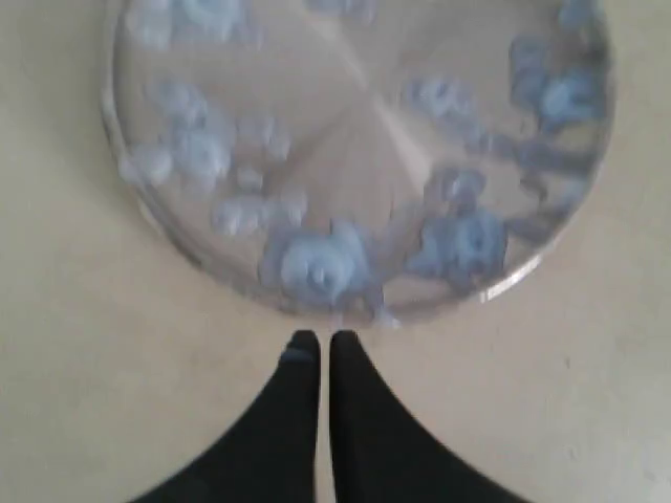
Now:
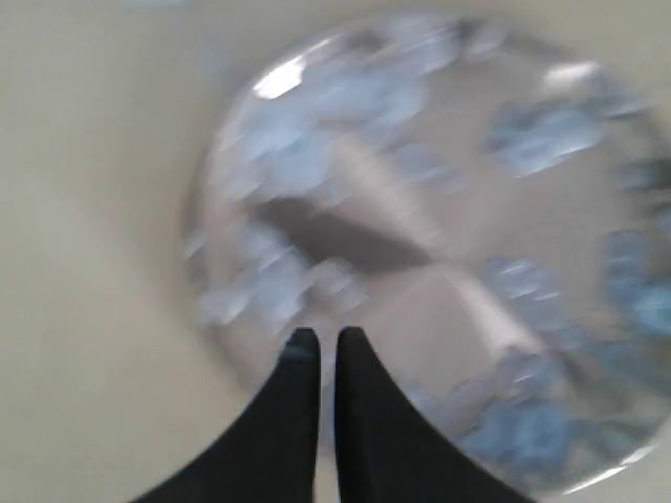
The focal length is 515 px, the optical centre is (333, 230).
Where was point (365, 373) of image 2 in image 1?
on the gripper
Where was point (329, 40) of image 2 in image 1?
out of view
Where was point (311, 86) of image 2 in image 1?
out of view
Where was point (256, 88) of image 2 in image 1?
out of view
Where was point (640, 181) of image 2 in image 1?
out of view
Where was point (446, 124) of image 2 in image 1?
out of view
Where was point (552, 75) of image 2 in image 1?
out of view
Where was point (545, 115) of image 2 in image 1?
out of view
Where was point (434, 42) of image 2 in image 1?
out of view
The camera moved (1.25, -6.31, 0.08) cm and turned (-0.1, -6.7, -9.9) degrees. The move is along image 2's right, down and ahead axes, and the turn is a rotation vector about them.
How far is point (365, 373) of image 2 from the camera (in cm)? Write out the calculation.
Same point in image 1: it moves with the camera, so can't triangulate
Depth by eye ≈ 9.5 cm
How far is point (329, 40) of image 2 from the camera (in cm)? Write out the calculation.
Same point in image 1: out of view, so can't triangulate
Depth by eye ≈ 21.3 cm
